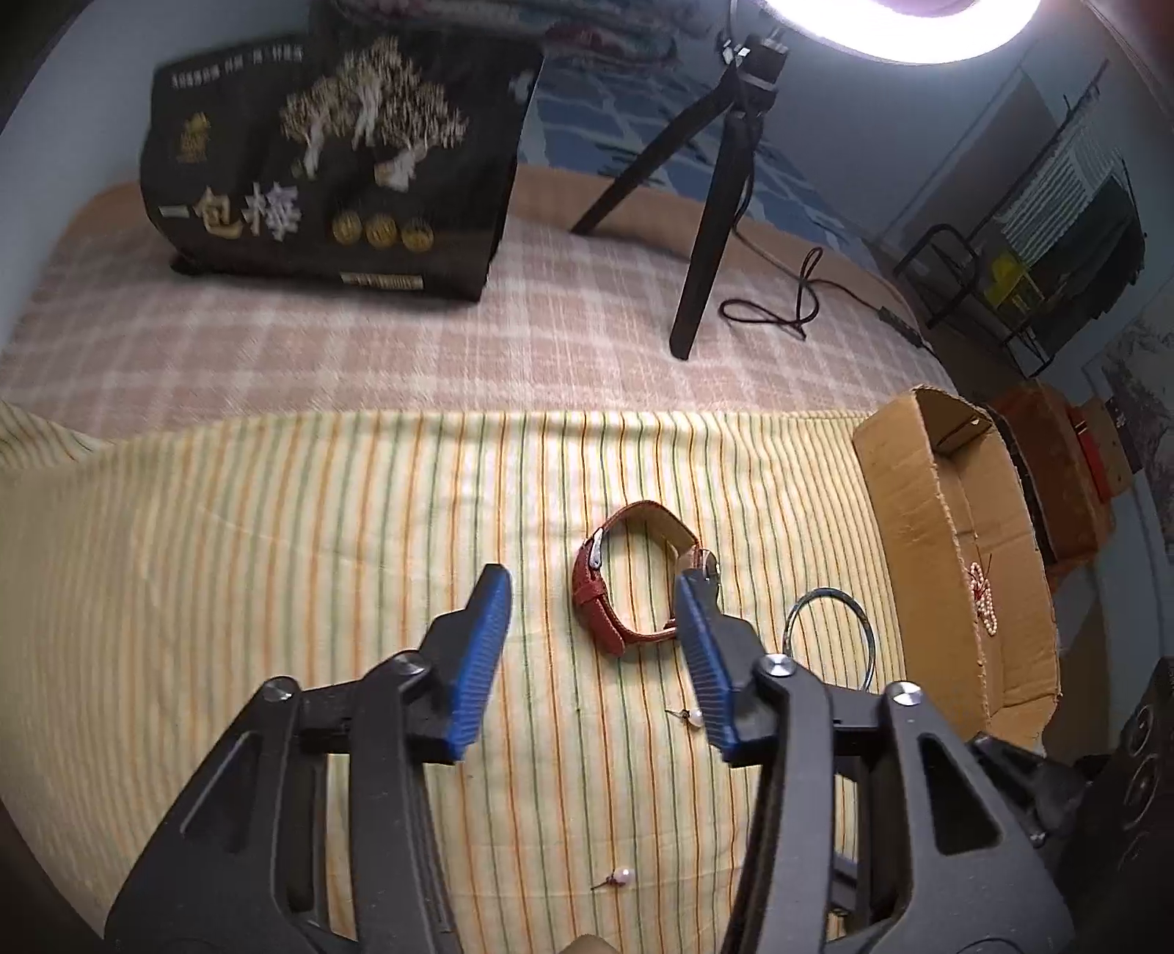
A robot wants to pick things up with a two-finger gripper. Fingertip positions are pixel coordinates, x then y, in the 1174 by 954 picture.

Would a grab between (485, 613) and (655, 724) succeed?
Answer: No

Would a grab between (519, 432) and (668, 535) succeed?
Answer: No

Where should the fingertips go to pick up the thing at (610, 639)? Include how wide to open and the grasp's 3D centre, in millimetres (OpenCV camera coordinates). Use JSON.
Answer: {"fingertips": [[589, 500], [682, 658]], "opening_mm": 80, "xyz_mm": [20, 49, 186]}

